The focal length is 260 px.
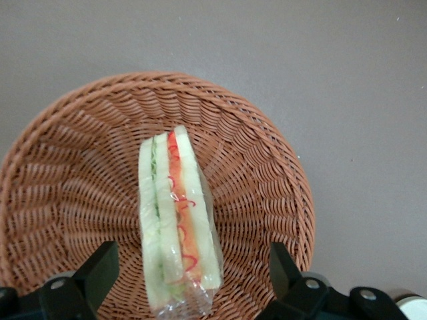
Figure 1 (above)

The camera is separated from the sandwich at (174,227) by 0.175 meters.
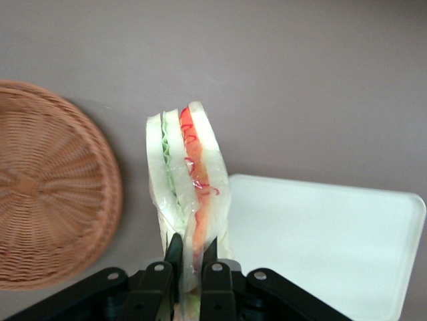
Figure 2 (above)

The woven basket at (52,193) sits 0.394 meters from the camera.
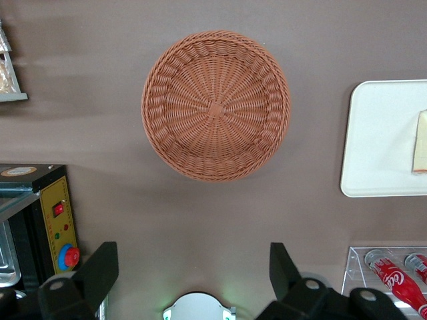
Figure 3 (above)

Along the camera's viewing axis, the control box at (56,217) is 0.560 meters out.
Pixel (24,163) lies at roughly 0.594 meters from the camera.
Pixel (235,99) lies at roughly 0.543 meters from the camera.
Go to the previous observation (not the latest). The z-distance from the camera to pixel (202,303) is 0.087 meters.
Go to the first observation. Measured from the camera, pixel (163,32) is 0.270 meters away.
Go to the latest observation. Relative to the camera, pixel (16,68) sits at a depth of 0.537 meters.
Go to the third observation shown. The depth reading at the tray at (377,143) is 0.583 meters.
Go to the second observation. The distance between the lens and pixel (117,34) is 0.384 meters.
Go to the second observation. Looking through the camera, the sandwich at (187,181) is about 0.164 meters away.
